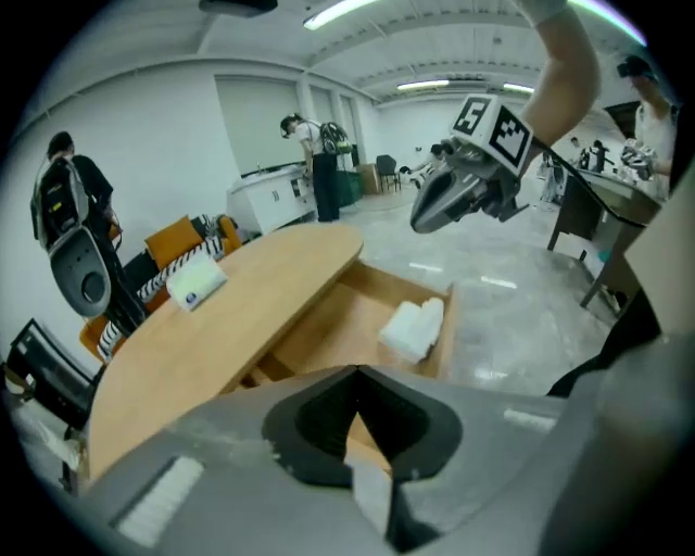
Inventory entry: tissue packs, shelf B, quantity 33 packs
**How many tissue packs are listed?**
The entry lists 33 packs.

**Depth check: is the spot at pixel (371, 138) in front of the spot at pixel (344, 361) from the camera's point of view?**
No

**The spot at pixel (394, 293) vs the spot at pixel (330, 378): is the first one farther from the camera?**
Yes

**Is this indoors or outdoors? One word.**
Indoors

**For this photo, is the spot at pixel (402, 242) or the point at pixel (354, 310) closer to the camera?**
point at pixel (354, 310)

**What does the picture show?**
A fisheye view from a gripper shows a wooden table with an open drawer holding a white item, with another hand-held gripper and several people in a bright room.

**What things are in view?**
A wooden table, open drawer, white packets, grippers, people, cushions, a cabinet

**the depth at the spot at pixel (230, 326) in inches? Roughly is fine. Number only.**
10

